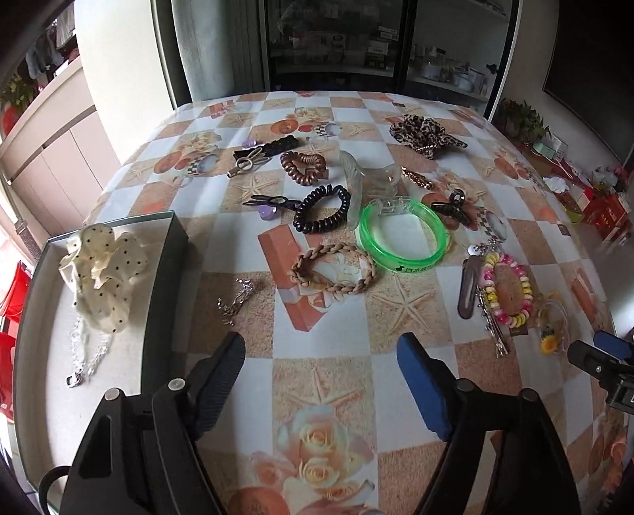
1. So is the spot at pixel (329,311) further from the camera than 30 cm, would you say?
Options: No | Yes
No
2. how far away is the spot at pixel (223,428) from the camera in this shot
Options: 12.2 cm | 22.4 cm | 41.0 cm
12.2 cm
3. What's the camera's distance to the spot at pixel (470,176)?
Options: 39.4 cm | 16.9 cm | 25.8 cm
25.8 cm
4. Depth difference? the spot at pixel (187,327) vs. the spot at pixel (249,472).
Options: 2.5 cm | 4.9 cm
4.9 cm
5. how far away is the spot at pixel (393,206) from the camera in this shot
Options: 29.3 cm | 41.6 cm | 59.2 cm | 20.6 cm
20.6 cm
